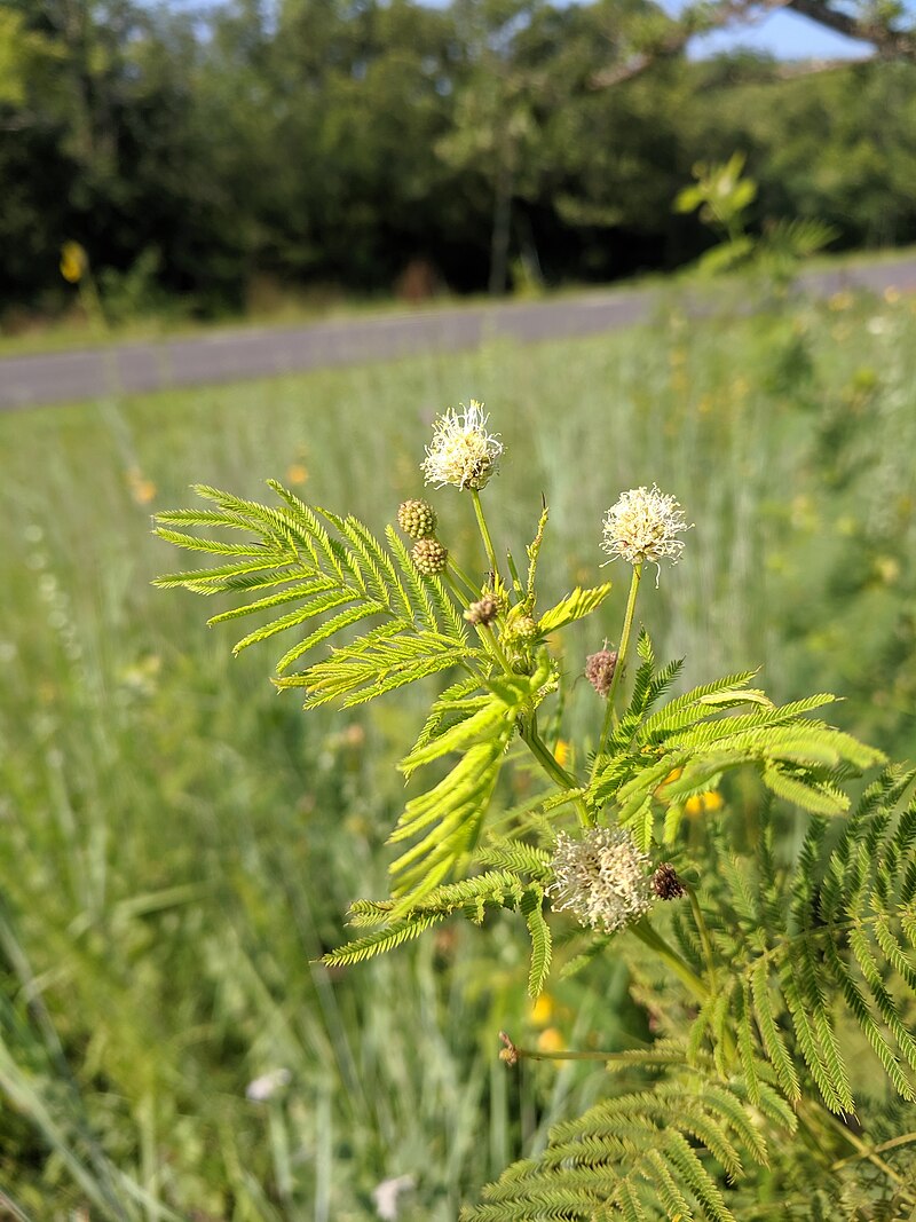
The distance between the camera and the white flower head seen at [601, 878] comes out to 22 cm.
Looking through the camera, the plant stem seen at [620, 663] is about 22 cm away.
Measured from the camera, the spot at pixel [287, 526] is 23 cm away.
The depth of the spot at pixel [663, 742] is 22 cm.
Relative to the camera, the spot at pixel [853, 873] sits at a depth of 24 cm.
In camera coordinates, the spot at pixel [687, 715] has a depth of 22 cm.
The distance of the white flower head seen at [601, 878] from the spot at pixel [663, 742] is about 3 cm.
